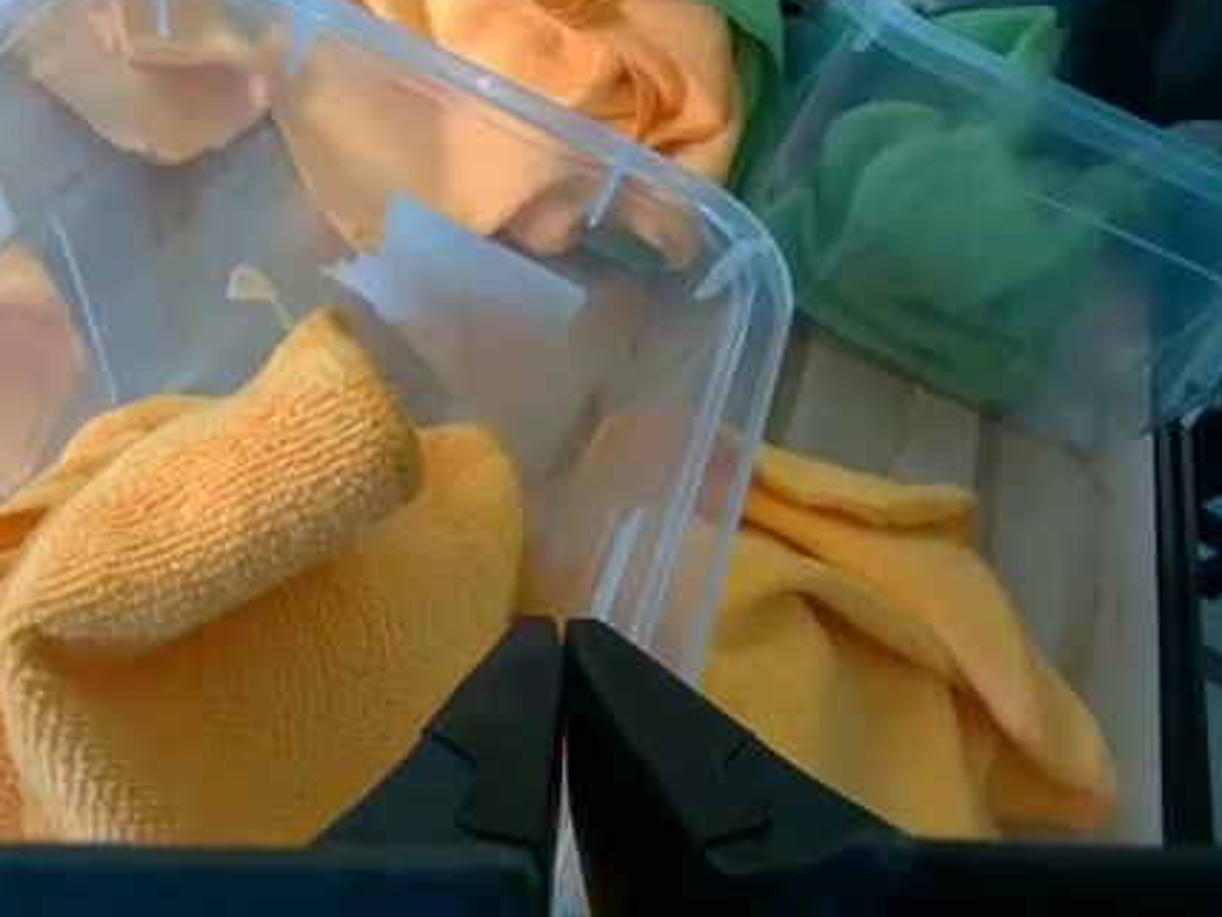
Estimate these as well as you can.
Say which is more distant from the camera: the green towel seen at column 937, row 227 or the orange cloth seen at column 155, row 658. green towel
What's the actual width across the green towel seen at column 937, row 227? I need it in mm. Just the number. 125
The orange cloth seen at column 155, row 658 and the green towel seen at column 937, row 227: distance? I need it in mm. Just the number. 347
